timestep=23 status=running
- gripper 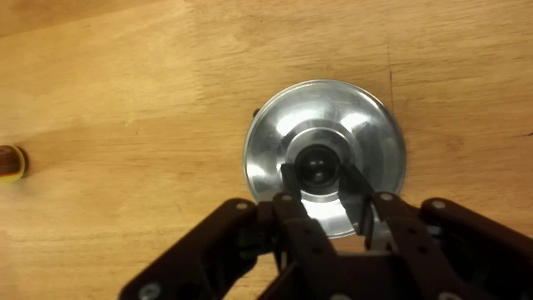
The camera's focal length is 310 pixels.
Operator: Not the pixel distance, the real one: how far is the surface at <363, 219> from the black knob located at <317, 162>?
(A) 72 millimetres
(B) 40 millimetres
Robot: B
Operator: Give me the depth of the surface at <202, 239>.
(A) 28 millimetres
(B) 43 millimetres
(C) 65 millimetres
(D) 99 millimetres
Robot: D
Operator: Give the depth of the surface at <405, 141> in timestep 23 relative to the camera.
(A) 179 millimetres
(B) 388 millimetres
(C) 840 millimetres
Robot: A
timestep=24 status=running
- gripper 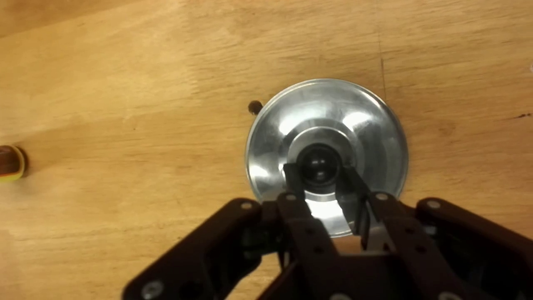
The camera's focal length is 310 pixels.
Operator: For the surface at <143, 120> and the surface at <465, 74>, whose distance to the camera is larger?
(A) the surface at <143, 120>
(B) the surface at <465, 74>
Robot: A
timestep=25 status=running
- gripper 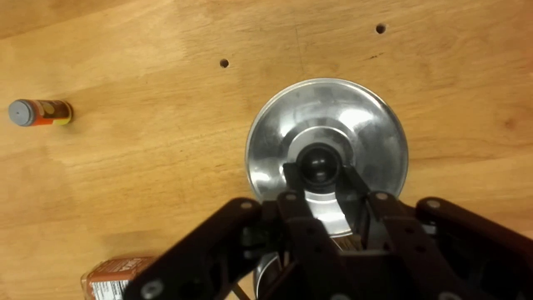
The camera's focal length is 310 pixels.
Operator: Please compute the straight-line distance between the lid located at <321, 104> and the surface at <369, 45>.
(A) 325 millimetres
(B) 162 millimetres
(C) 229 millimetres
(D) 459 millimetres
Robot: B
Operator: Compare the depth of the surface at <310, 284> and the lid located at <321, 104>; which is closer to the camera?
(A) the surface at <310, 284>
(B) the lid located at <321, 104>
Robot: A
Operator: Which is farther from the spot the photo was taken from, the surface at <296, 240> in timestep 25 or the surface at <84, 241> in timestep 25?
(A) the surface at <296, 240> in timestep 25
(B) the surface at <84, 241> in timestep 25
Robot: B
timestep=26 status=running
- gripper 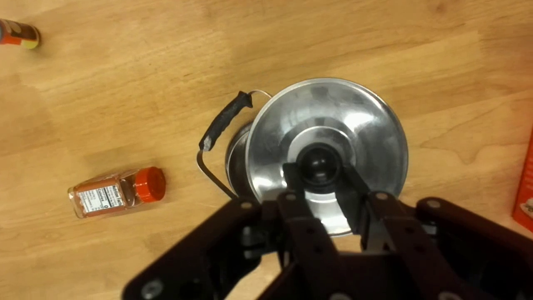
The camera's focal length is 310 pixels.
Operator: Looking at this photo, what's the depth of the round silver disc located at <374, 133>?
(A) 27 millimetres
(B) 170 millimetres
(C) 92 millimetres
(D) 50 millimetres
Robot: B
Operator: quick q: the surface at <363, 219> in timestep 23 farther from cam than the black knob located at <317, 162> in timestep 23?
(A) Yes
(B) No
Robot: B
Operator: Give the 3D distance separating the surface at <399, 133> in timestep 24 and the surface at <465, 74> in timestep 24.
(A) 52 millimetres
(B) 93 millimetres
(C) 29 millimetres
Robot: A
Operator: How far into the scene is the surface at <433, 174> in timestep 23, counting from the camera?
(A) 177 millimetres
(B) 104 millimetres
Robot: A
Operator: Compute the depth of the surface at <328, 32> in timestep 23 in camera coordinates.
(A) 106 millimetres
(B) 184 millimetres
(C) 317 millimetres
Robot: B
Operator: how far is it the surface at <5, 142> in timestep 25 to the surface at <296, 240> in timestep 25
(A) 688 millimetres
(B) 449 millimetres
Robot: B
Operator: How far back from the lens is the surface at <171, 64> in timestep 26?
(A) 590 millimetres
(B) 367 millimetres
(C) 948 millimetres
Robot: B
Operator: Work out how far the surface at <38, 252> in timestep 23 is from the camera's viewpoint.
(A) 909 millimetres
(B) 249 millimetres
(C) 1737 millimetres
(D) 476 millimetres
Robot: B
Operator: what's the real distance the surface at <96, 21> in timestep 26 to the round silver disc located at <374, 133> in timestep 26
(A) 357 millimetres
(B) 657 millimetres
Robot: A
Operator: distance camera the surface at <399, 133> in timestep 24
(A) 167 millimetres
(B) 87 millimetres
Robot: A
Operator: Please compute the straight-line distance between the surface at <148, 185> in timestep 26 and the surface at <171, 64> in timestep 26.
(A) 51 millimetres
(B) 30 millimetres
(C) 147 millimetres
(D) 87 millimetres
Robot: C
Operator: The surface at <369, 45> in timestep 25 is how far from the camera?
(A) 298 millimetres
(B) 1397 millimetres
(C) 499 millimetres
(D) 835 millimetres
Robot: A
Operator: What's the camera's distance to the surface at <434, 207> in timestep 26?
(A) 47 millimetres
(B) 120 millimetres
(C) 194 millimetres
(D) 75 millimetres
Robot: B
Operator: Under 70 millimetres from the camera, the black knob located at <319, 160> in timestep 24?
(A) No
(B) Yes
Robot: A
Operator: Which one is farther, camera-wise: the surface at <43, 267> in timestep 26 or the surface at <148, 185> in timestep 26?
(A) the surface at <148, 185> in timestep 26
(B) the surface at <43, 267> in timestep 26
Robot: B
